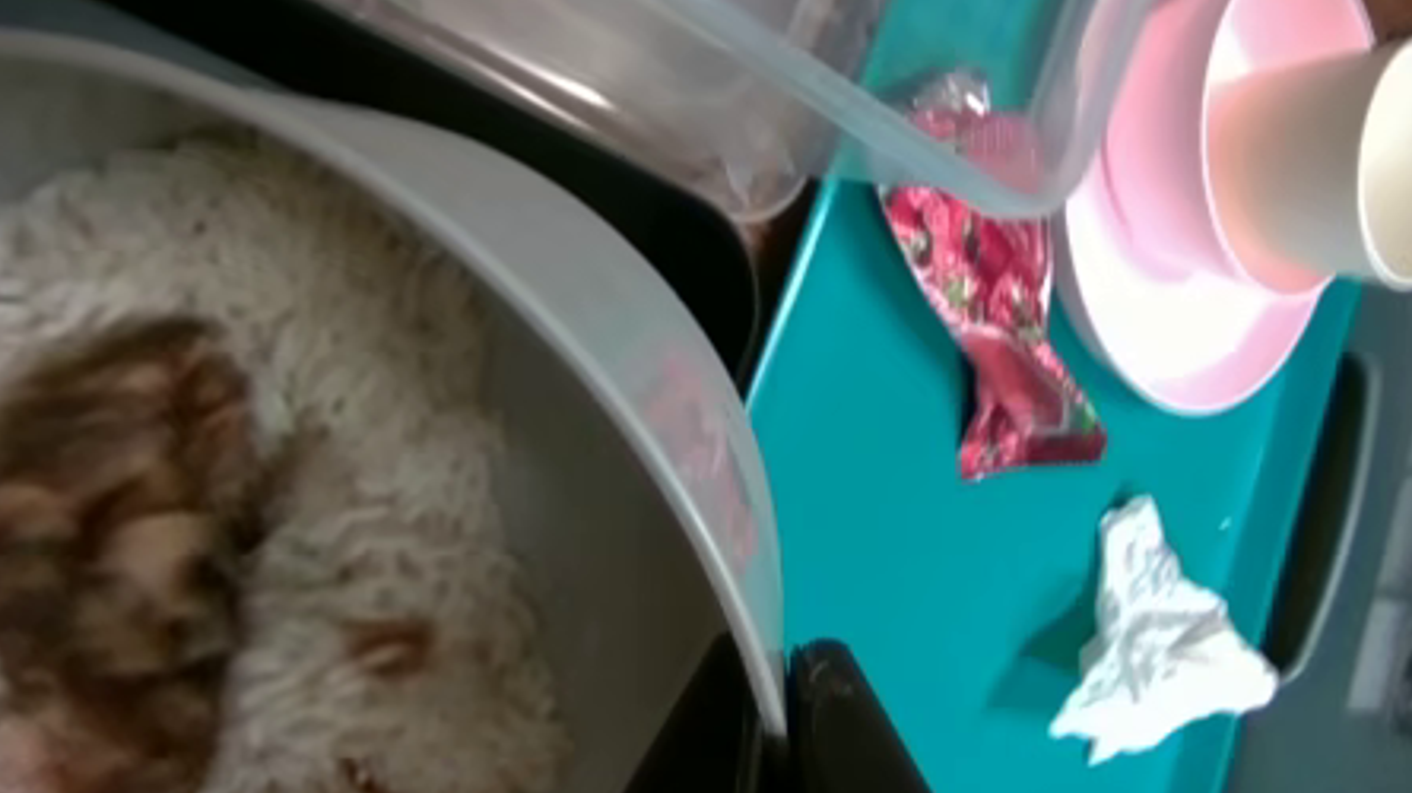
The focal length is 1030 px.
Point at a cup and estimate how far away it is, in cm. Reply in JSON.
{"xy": [1337, 128], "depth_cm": 30.2}
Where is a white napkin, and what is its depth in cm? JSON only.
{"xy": [1175, 674], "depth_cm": 37.3}
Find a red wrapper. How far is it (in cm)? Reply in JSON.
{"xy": [978, 255], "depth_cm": 30.8}
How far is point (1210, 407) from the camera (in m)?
0.392
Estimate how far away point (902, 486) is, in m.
0.328
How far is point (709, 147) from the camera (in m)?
0.269
